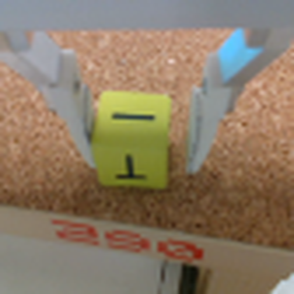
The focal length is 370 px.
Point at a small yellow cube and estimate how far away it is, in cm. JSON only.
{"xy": [131, 138], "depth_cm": 16.2}
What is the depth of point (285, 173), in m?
0.19
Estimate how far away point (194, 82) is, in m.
0.23
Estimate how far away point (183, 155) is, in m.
0.20
